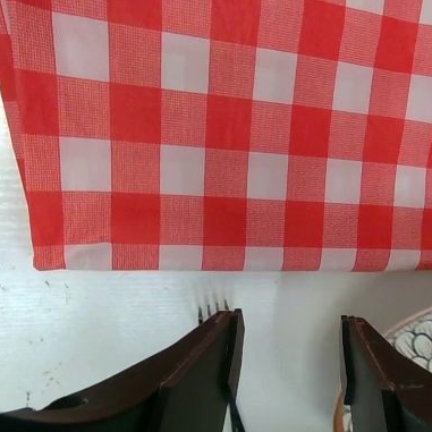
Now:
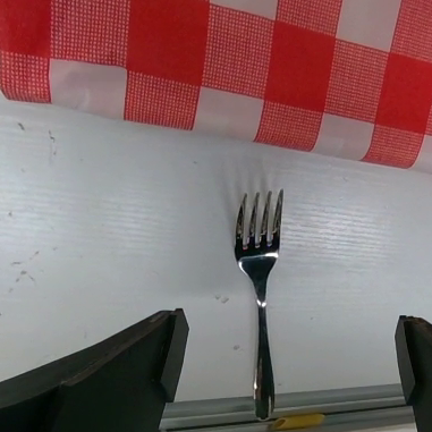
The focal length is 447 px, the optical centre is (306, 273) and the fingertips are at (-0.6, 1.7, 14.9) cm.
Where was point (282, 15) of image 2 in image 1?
[208, 192]
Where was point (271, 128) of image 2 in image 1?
[211, 261]
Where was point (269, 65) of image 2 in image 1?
[203, 223]
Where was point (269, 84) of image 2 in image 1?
[205, 235]
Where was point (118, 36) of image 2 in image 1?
[104, 225]
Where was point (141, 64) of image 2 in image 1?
[120, 238]
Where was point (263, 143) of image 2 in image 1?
[208, 270]
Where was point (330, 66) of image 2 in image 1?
[246, 216]
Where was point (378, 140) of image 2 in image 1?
[288, 256]
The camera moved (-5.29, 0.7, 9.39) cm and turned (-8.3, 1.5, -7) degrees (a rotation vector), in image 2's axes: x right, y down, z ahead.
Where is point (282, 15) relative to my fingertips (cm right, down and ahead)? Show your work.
In image 1: (208, 192)
Lens distortion: small
With the camera's turn undone = (208, 192) rotated by (8.3, -1.5, 7) degrees = (207, 109)
Parallax in y = 109 − 15 = 94 px
Pixels from centre = 109 − 273 = -164 px
Depth = (focal length × move down − pixels from centre × move ahead) ÷ parallax = (447 × 0.7 − (-164) × 9.39) ÷ 94 = (312.9 − (-1539.96)) ÷ 94 = 1852.86 ÷ 94 = 19.7 cm
Right of the camera = (x − centre x) × depth ÷ focal length = (282 − 306) × 19.7 ÷ 447 = -1.1 cm
Down from the camera = (y − centre y) × depth ÷ focal length = (15 − 273) × 19.7 ÷ 447 = -11.4 cm
From the fingertips = (right, down, depth) − fingertips = (-1.1, -11.4, 19.7) − (-0.6, 1.7, 14.9) = (-0.5, -13.1, 4.8) cm
Between the fingers? no
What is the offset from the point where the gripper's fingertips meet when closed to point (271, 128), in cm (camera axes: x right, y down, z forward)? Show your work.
In image 1: (211, 261)
Lens distortion: small
With the camera's turn undone = (211, 261) rotated by (8.3, -1.5, 7) degrees = (203, 183)
Parallax in x = 203 − 271 = -68 px
Pixels from centre = 203 − 306 = -103 px
Depth = (focal length × move right − pixels from centre × move ahead) ÷ parallax = (447 × (-5.29) − (-103) × 9.39) ÷ (-68) = (-2364.63 − (-967.17)) ÷ (-68) = -1397.46 ÷ (-68) = 20.6 cm
Right of the camera = (x − centre x) × depth ÷ focal length = (271 − 306) × 20.6 ÷ 447 = -1.6 cm
Down from the camera = (y − centre y) × depth ÷ focal length = (128 − 273) × 20.6 ÷ 447 = -6.7 cm
From the fingertips = (right, down, depth) − fingertips = (-1.6, -6.7, 20.6) − (-0.6, 1.7, 14.9) = (-1.0, -8.4, 5.7) cm
Between the fingers? no
